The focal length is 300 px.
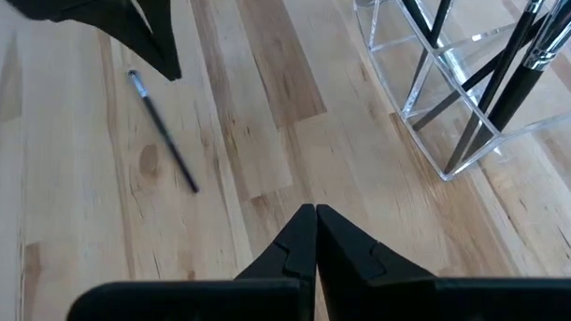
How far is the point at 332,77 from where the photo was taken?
258mm

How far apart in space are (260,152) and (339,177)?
0.07 m

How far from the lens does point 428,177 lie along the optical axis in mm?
218

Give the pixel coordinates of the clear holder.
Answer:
[435,99]

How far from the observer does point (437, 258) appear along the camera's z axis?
19.9cm

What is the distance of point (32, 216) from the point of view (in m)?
0.25

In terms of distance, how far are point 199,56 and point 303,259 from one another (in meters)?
0.26

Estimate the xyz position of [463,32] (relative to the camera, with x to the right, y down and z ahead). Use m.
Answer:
(0.152, -0.110, 0.256)

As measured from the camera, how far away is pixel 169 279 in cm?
21.8

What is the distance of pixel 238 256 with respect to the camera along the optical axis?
0.22m

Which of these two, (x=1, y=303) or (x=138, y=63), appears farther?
(x=138, y=63)

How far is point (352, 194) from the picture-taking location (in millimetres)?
222

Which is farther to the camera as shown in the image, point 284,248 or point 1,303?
point 1,303

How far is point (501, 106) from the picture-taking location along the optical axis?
0.574 feet

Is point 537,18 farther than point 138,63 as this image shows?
No

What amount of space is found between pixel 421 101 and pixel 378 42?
0.07 meters

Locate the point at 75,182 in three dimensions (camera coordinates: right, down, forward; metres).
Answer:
(-0.177, 0.019, 0.257)

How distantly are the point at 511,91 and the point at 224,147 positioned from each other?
0.645ft
